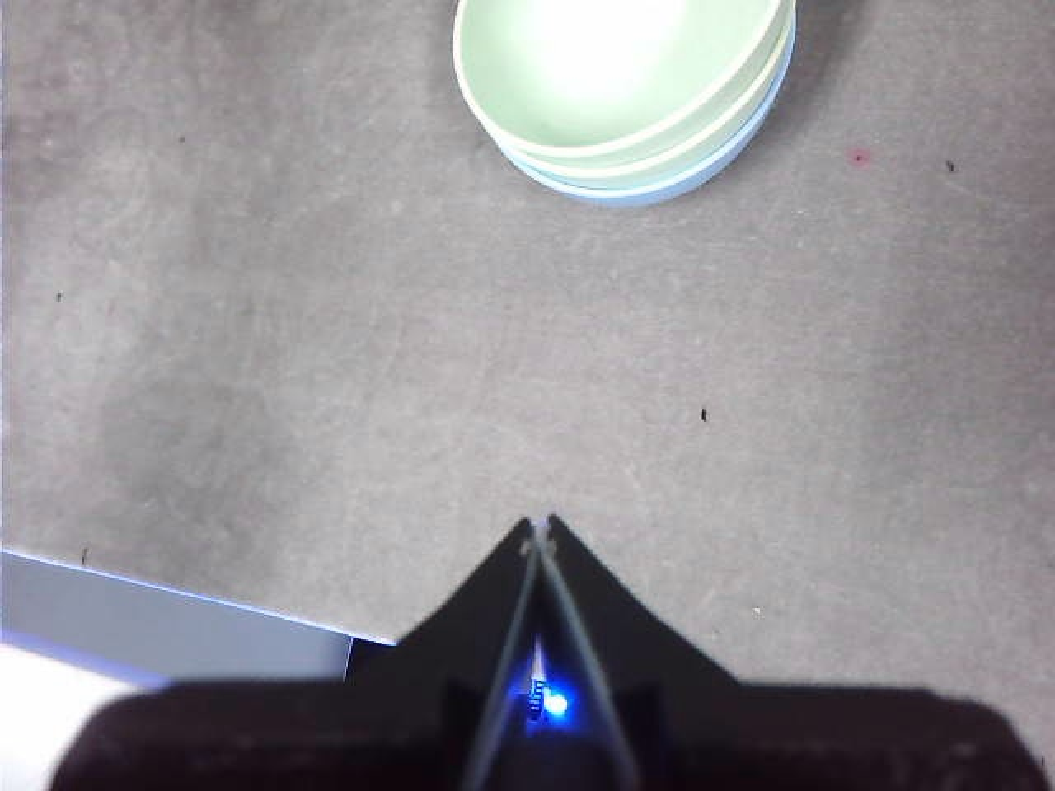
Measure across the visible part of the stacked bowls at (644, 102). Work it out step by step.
True size ≈ 12.1 cm
Edge pixels: (467, 102), (773, 102)
Apparent size = 773 − 467 = 306 px
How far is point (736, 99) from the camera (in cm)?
27.5
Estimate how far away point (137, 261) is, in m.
0.443
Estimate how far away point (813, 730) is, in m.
0.054
